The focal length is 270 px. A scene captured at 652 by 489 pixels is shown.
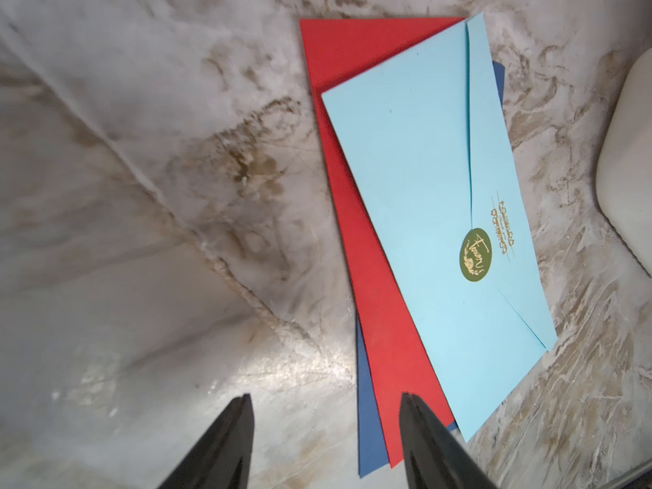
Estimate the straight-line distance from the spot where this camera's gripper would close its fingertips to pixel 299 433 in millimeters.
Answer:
55

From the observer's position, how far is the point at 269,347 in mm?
124

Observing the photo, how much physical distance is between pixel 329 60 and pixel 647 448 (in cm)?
59.0

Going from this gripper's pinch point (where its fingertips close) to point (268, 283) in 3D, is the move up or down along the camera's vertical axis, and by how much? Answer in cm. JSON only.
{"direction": "up", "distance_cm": 3.7}

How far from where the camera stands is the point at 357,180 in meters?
0.136

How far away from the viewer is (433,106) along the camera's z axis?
154 millimetres

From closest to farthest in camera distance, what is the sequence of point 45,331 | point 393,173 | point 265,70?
point 45,331 → point 265,70 → point 393,173

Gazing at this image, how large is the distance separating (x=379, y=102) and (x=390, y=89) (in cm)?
1.0

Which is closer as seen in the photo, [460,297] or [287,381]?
[287,381]

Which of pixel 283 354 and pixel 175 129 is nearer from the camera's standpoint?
pixel 175 129

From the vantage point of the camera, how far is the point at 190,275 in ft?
0.356

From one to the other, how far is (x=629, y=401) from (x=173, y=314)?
1.597 feet

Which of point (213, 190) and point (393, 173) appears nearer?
point (213, 190)

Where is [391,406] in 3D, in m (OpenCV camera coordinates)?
(0.038, 0.088, 0.157)

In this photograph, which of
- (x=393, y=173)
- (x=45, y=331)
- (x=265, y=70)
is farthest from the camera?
(x=393, y=173)

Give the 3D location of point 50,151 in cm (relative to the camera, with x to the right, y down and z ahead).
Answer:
(-8.8, -2.8, 8.9)

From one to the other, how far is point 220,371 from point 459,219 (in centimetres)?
15.3

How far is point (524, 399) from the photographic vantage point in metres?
0.218

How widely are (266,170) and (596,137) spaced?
0.280 metres

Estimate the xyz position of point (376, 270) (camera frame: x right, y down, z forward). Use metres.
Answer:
(0.027, 0.014, 0.145)

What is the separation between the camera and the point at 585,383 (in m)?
0.261

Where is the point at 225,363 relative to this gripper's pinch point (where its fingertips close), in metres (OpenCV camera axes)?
(-0.044, -0.005, 0.023)

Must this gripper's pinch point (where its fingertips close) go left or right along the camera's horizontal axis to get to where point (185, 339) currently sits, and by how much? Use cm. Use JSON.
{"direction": "left", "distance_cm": 5.7}

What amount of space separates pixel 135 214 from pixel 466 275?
179 millimetres

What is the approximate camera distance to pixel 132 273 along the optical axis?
3.95 inches

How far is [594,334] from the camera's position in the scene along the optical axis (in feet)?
0.854

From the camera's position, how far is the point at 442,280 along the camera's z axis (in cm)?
16.6
